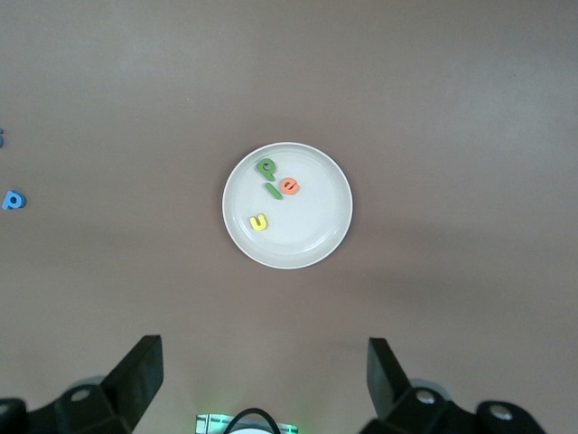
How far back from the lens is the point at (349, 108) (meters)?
0.52
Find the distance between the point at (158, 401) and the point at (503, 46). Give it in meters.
0.83
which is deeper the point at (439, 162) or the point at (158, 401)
point at (158, 401)
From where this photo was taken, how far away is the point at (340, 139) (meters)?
0.53
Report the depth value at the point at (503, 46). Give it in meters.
0.49
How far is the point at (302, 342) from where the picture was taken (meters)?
0.62
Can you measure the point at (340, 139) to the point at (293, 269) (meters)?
0.22
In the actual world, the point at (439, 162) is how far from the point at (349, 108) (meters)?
0.16
